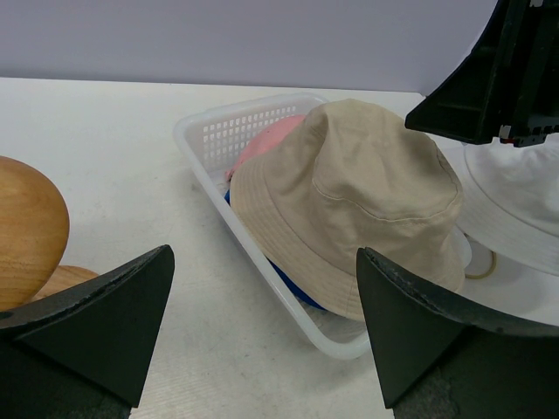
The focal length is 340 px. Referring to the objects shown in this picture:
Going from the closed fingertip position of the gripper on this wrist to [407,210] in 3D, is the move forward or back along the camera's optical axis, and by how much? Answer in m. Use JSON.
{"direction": "forward", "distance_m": 0.118}

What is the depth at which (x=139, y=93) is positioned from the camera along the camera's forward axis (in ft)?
1.961

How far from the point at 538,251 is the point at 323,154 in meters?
0.327

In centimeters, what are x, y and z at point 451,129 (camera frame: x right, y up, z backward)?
(13.8, 6.7, -27.1)

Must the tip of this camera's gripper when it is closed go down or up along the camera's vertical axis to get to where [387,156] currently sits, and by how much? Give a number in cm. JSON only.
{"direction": "up", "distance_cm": 6.7}

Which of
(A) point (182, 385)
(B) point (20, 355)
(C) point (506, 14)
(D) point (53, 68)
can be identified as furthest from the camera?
(D) point (53, 68)

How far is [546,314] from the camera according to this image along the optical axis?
540 millimetres

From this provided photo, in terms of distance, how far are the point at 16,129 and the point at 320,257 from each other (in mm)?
471

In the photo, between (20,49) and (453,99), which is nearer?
(453,99)

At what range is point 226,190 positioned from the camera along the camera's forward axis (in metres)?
0.513

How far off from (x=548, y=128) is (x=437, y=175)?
8.5cm

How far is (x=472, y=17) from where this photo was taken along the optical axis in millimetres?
736

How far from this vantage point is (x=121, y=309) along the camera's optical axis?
100 millimetres

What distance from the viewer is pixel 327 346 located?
30.8 centimetres

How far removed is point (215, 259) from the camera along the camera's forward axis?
0.447 meters

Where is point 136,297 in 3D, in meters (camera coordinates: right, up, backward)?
(-0.045, -0.027, -0.110)

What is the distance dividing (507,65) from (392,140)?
0.109 metres

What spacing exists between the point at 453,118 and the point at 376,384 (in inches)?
12.22

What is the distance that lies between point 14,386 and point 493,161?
50.3 cm

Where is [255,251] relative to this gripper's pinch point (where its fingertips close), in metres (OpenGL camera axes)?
(-0.018, -0.022, -0.199)

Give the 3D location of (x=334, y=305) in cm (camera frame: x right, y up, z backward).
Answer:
(5.7, -9.1, -33.9)

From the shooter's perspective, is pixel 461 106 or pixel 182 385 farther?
pixel 182 385

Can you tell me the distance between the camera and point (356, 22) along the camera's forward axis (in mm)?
660

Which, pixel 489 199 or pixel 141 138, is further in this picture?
pixel 141 138

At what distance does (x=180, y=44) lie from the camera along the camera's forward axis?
1.938 ft

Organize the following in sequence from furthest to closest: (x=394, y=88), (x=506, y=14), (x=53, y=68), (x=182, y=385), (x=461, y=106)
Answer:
1. (x=394, y=88)
2. (x=53, y=68)
3. (x=182, y=385)
4. (x=461, y=106)
5. (x=506, y=14)

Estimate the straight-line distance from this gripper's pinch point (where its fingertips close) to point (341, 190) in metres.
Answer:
0.145
